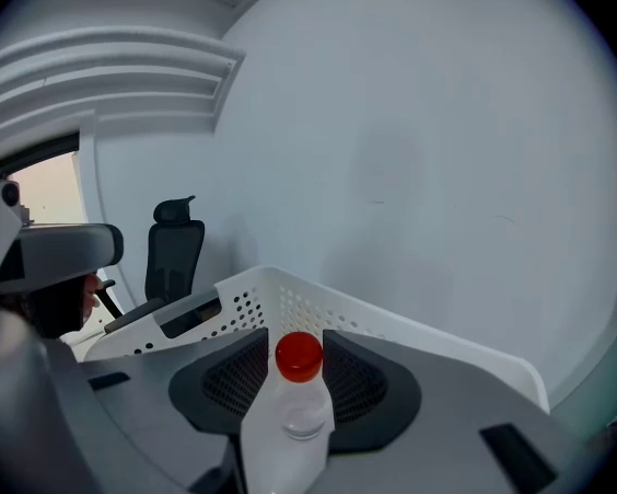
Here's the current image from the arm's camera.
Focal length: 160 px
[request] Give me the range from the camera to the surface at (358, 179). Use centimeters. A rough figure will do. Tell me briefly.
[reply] The z-distance from the camera to the surface at (358, 179) is 59 centimeters.
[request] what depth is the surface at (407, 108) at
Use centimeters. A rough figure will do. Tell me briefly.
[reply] The surface at (407, 108) is at a depth of 41 centimeters.
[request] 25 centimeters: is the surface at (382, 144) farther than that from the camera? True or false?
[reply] true
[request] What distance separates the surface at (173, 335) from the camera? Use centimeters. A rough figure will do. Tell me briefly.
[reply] Relative to the camera, the surface at (173, 335) sits at a depth of 14 centimeters.
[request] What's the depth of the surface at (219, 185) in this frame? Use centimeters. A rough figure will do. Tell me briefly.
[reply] Seen from the camera, the surface at (219, 185) lies at a depth of 123 centimeters.
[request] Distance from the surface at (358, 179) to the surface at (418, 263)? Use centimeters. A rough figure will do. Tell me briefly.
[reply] The real-world distance between the surface at (418, 263) and the surface at (358, 179) is approximately 38 centimeters.
